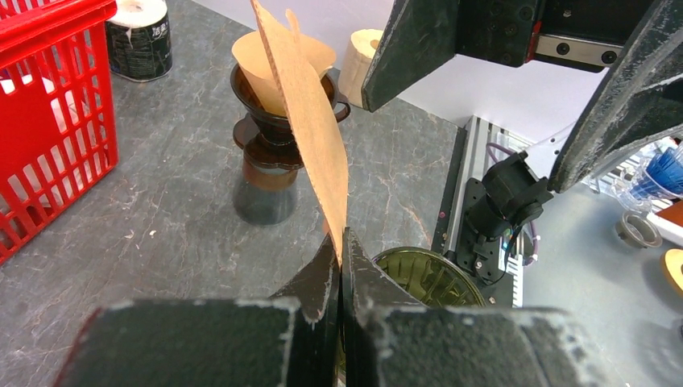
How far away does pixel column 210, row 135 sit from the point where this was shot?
548 millimetres
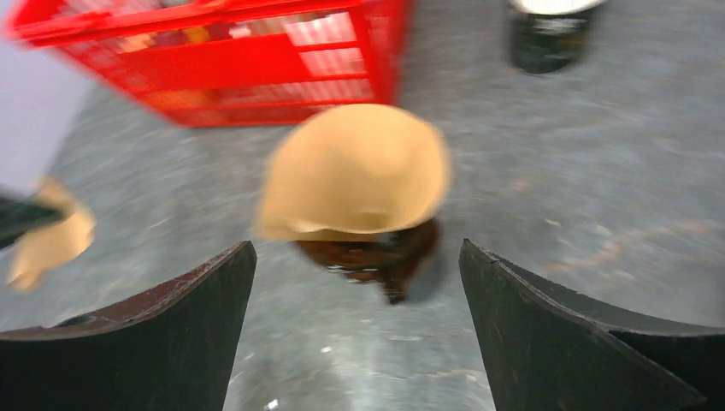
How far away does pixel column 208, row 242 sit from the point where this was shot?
521 millimetres
